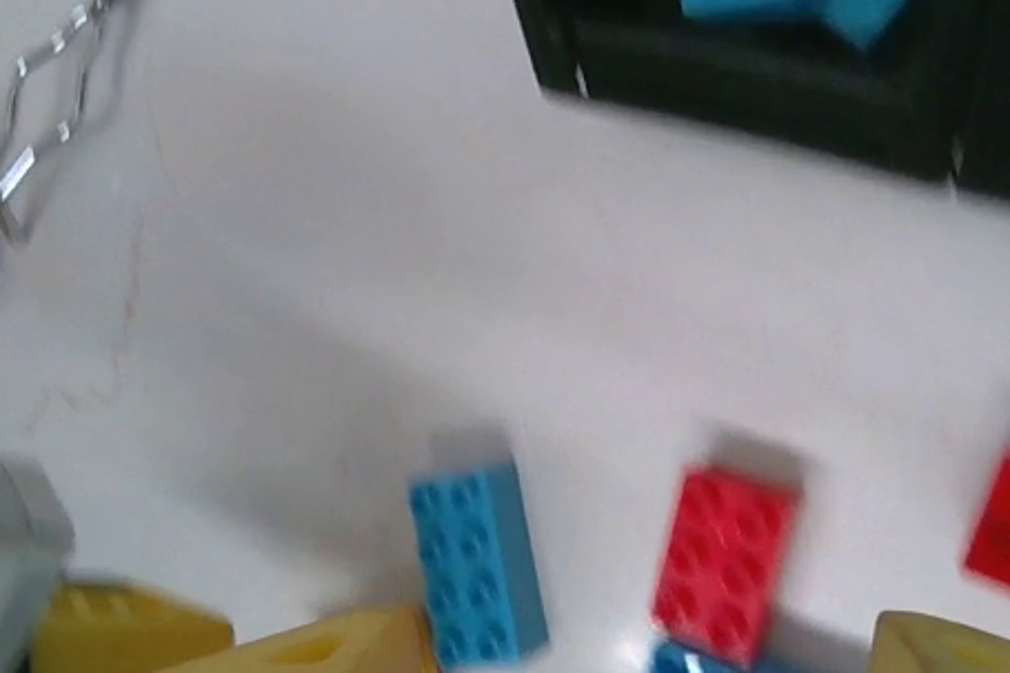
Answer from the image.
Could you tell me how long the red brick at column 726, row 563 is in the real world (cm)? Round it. Roughly 5 cm.
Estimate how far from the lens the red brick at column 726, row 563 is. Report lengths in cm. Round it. Roughly 24 cm.
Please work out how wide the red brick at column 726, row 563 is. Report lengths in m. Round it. Roughly 0.03 m.
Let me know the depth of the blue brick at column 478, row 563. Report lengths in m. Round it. Roughly 0.28 m.
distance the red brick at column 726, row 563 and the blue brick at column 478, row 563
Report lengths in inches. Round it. Roughly 3 in.
